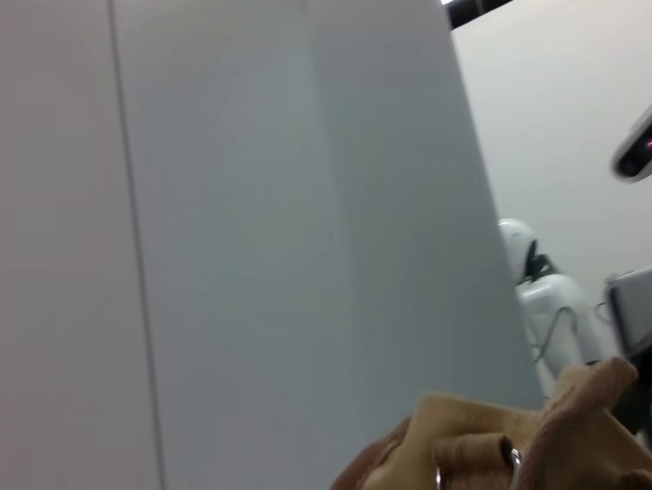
Which object lies further away from the lens, point <353, 154> or point <17, 310>? Answer: point <353, 154>
Distance of point <316, 359> from the lens? Give it in cm. Just the number. Answer: 80.0
I'm trying to figure out if point <178, 314> or point <396, 54> is closer to the camera. Which? Answer: point <178, 314>
i need the depth for point <121, 161>
Give it in cm. Just the number. Answer: 62.4
How far is point <347, 32> from where the picture was taken? Give it in cm. Just the number. Answer: 111.3
